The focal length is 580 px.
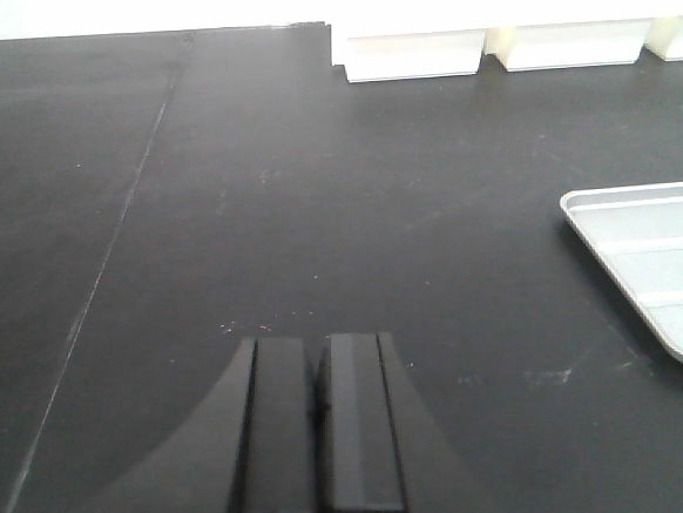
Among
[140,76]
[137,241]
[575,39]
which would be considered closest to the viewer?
[137,241]

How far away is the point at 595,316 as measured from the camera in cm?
30.9

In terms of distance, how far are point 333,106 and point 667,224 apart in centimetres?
28.5

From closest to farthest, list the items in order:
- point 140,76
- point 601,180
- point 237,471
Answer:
1. point 237,471
2. point 601,180
3. point 140,76

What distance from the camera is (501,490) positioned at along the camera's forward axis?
0.24m

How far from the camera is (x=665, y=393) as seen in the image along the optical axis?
0.27 m

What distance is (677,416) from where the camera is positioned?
0.26 m

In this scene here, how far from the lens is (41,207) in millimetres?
405

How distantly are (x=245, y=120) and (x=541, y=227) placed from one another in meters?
0.27

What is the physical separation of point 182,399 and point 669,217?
0.30m

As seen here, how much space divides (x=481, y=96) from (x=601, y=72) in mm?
129

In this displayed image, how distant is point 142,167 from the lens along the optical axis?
0.45 meters

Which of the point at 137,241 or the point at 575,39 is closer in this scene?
the point at 137,241

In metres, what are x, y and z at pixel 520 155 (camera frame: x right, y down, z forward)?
(0.135, -0.076, 0.442)

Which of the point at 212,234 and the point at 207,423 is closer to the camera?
the point at 207,423

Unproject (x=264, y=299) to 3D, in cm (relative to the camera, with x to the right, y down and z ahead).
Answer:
(-4.3, 2.4, 32.5)

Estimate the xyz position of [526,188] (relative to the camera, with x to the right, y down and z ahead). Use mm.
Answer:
(128, -47, 408)

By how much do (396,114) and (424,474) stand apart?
45.6 centimetres

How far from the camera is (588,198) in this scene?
378mm

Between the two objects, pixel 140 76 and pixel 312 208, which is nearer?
pixel 312 208

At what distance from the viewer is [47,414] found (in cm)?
26.8

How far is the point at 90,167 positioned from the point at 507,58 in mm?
397

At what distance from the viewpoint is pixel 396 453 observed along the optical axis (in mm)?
83
